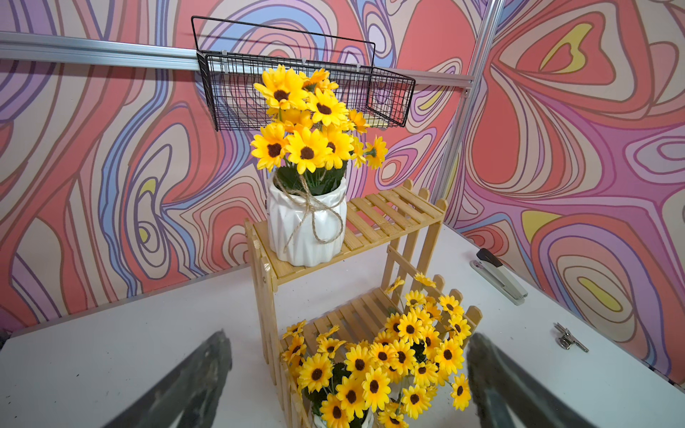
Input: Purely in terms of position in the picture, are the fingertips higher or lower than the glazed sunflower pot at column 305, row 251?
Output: In the picture, the fingertips appear lower than the glazed sunflower pot at column 305, row 251.
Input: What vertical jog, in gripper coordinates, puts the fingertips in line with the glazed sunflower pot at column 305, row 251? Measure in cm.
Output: Shift 6.2 cm down.
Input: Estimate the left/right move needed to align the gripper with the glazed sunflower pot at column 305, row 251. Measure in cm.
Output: Just about 4.0 cm to the left.
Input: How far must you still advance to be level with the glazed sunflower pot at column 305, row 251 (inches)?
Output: The glazed sunflower pot at column 305, row 251 is 5.7 in ahead.
